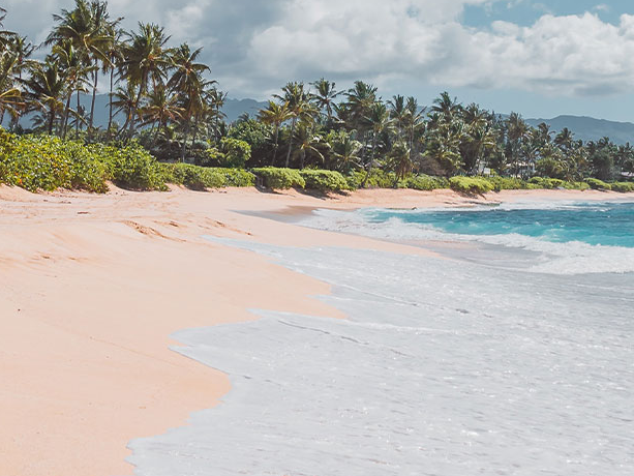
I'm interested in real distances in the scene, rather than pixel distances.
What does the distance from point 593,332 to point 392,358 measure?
3.50m

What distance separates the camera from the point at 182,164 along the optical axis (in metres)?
55.3

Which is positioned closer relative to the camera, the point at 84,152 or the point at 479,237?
the point at 479,237

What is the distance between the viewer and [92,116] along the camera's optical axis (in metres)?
61.2

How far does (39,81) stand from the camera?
54803 millimetres

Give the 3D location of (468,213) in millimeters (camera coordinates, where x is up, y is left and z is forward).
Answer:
(1860, -10997, 59268)

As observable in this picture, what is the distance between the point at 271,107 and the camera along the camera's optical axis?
73248mm

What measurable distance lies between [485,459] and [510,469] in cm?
19

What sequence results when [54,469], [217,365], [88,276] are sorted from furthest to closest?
[88,276] → [217,365] → [54,469]

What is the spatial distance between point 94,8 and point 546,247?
145 feet

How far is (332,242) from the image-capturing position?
22.2 m

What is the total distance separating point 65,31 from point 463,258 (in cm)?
4550

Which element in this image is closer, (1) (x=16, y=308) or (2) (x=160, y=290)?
(1) (x=16, y=308)

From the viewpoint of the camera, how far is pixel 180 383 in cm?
633

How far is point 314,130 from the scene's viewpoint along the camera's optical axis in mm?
74640

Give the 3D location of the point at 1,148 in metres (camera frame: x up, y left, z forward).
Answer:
(3.26, 10.84, 30.51)

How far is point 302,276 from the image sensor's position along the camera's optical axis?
13.6m

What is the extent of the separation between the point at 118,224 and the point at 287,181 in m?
48.4

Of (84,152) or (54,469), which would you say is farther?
(84,152)

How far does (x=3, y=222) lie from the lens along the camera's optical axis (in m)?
16.5

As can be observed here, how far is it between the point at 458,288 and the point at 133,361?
8060 mm

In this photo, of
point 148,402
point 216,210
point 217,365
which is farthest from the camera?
point 216,210

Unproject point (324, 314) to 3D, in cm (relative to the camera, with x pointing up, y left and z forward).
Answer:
(-87, -13, 1014)
